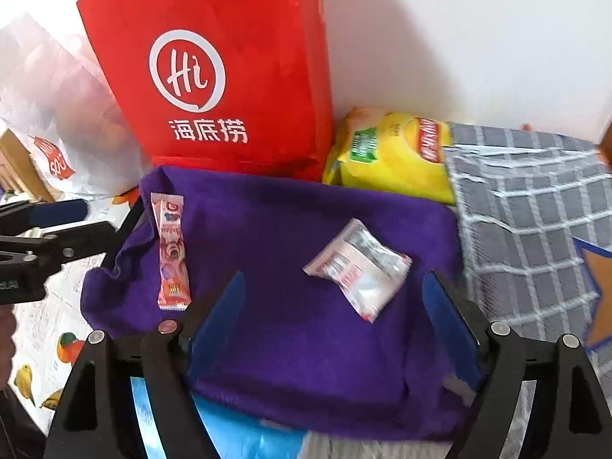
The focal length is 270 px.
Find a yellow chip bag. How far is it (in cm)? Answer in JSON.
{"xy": [388, 151], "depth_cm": 27.1}
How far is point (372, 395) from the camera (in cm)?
16.7
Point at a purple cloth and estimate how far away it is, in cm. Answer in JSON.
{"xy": [302, 362], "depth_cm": 18.8}
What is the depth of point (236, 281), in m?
0.098
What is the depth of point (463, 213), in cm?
20.5
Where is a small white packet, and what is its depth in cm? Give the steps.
Pixel: (368, 270)
Opposite edges: (329, 243), (393, 294)
Span in the image = √((393 - 329)² + (294 - 243)²) = 82 px
Physical span ≈ 7.1 cm
Depth = focal length × physical span / span in the image = 270 × 7.1 / 82 = 23.4 cm
